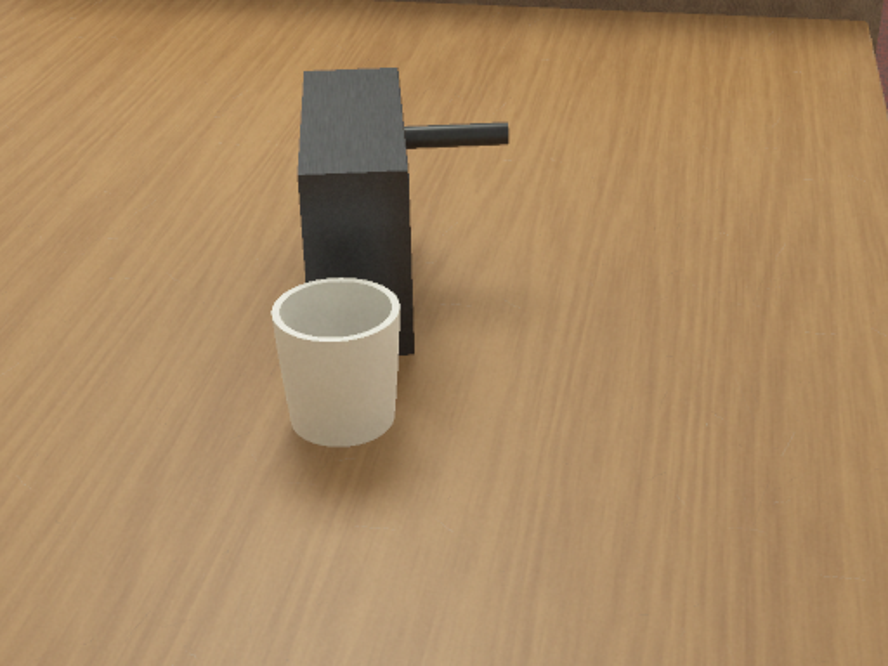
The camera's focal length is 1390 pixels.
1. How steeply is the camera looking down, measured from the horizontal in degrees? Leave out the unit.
31
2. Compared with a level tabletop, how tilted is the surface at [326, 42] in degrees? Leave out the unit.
0
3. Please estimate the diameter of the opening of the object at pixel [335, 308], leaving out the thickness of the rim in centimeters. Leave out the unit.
5.2
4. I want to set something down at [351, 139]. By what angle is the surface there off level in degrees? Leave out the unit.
0
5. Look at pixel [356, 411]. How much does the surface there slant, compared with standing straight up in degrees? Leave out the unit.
5
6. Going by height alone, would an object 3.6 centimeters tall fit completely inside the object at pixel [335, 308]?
yes
